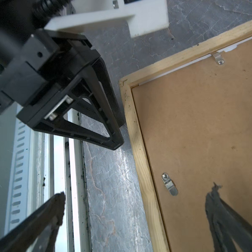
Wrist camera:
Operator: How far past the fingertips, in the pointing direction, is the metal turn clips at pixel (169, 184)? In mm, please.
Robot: It's 46 mm.
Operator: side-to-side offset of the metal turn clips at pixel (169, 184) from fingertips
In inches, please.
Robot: 1.6 in right to line up with the metal turn clips at pixel (169, 184).
